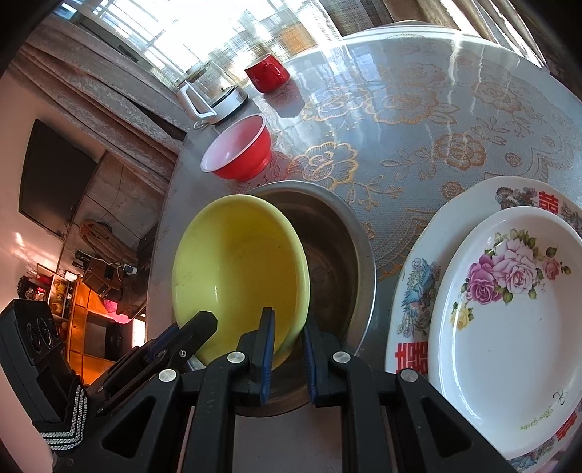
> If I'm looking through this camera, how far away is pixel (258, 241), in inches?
6.3 in.
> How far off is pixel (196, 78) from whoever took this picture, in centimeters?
38.4 cm.
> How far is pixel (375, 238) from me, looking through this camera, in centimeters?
17.0 cm.
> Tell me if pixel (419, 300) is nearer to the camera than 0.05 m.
No.
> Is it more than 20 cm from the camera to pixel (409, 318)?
No.
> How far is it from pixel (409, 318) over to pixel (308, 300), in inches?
2.2 in.
